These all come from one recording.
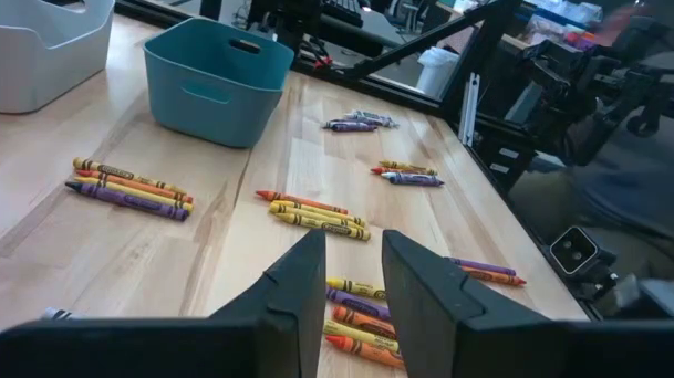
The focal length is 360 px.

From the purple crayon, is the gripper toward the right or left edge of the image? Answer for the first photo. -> Right.
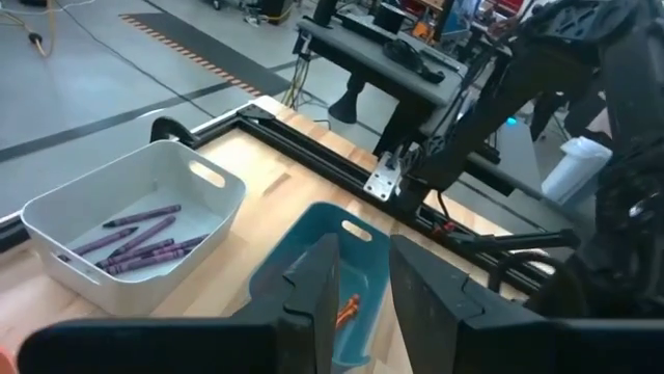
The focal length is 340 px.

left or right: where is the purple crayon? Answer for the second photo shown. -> Left.
